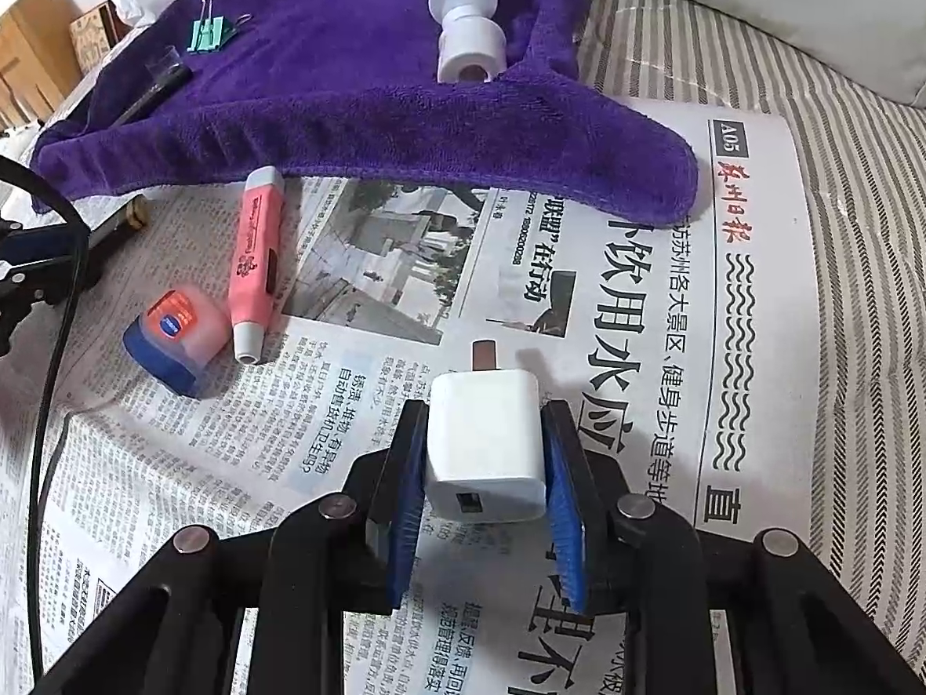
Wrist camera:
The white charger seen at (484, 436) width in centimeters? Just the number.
2.4
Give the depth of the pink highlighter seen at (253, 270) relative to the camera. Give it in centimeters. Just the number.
15.5
